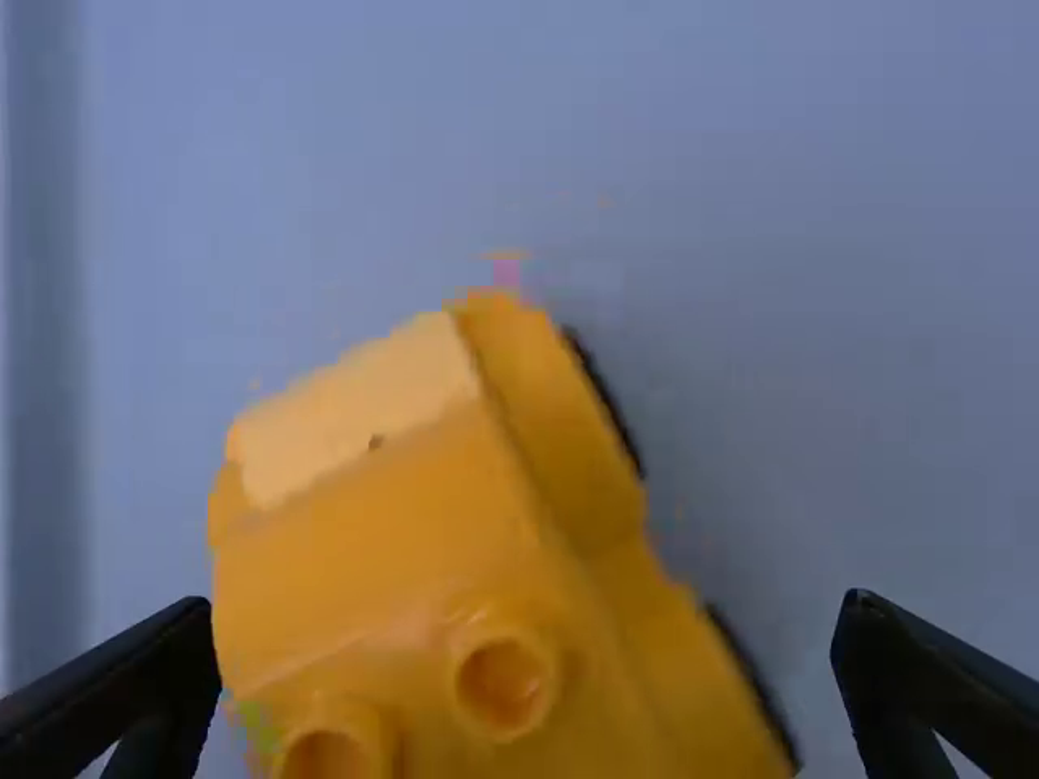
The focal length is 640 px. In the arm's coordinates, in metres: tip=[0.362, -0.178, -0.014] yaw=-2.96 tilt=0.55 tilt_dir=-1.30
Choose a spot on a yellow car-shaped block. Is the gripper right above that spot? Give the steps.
Yellow car-shaped block: pixel (445, 599)
Where the gripper would land: (526, 630)
Offset right in the image ≈ -0.006 m
Offset up in the image ≈ 0.011 m
Image right, in the arm's axes = (cos(yaw), sin(yaw)) = (cos(-2.96), sin(-2.96)) = (-0.984, -0.181)
Image up, in the arm's axes = (-sin(yaw), cos(yaw)) = (0.181, -0.984)
Move = offset right * image right + offset up * image up = -0.006 * (-0.984, -0.181) + 0.011 * (0.181, -0.984) = (0.008, -0.010) m
Goal = tip + move = (0.362, -0.178) + (0.008, -0.010) = (0.370, -0.188) m
Distance to move = sqrt(0.008^2 + (-0.010)^2) = 0.013 m
Lined up (within 0.02 m)? 0.013 < 0.02, so yes
